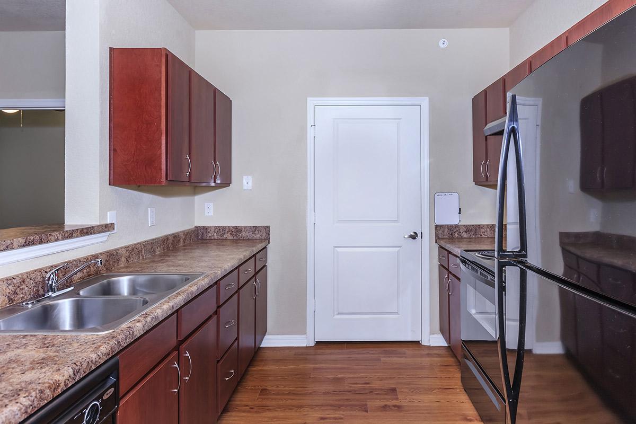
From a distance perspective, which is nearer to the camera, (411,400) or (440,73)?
(411,400)

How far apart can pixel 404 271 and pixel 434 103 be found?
147 cm

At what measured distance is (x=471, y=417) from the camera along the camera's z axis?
86.1 inches

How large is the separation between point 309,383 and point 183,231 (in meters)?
1.49

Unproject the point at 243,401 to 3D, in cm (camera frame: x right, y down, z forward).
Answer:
(-47, 119, 238)

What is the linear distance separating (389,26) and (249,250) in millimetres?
2191

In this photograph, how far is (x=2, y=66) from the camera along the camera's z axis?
3.10 meters

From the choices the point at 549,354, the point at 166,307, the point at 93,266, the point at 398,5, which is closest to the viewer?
the point at 549,354

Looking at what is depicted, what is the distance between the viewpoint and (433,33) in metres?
3.25

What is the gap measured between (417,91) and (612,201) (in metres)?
2.72

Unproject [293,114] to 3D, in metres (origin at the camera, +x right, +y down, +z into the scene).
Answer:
(-0.21, -0.85, 3.27)

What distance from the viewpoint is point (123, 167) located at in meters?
2.04

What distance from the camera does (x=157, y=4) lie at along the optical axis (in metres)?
2.60

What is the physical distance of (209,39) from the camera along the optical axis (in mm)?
3289

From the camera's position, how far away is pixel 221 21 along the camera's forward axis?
309 centimetres

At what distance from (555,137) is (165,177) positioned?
181 centimetres

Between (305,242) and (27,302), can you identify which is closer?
(27,302)

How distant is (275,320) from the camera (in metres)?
3.29

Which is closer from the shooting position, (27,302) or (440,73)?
(27,302)

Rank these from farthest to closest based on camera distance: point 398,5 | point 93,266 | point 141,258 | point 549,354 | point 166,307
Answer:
point 398,5 → point 141,258 → point 93,266 → point 166,307 → point 549,354

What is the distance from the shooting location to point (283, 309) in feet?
10.8

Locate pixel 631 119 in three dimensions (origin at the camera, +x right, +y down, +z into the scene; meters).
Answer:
(0.59, -0.18, 0.72)

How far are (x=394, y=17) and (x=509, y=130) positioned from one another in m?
2.26
